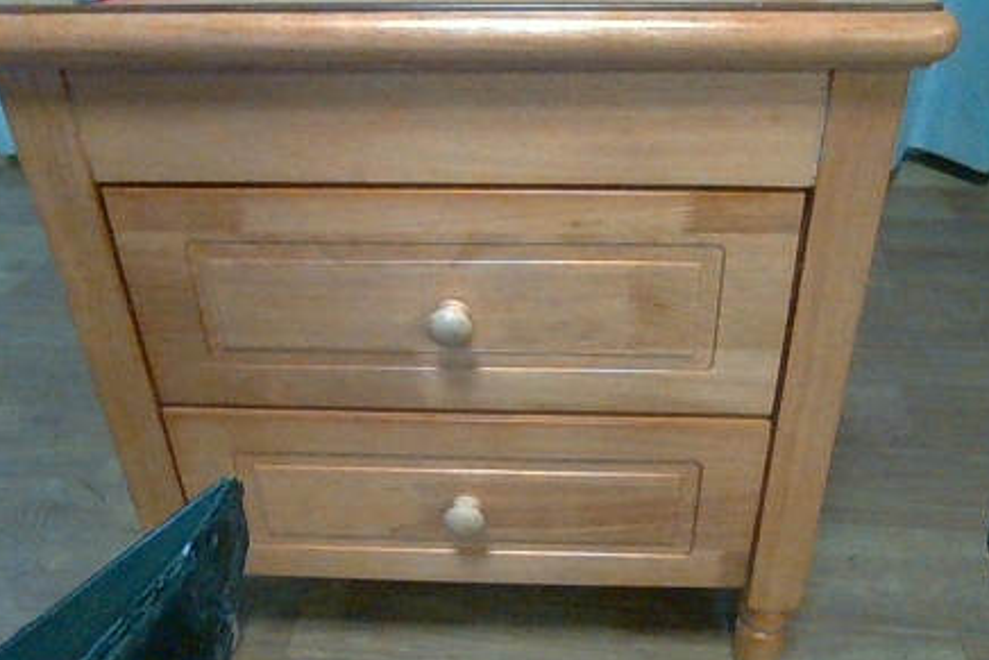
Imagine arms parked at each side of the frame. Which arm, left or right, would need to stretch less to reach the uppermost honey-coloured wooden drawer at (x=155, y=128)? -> left
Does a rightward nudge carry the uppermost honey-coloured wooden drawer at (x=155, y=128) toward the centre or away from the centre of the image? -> toward the centre
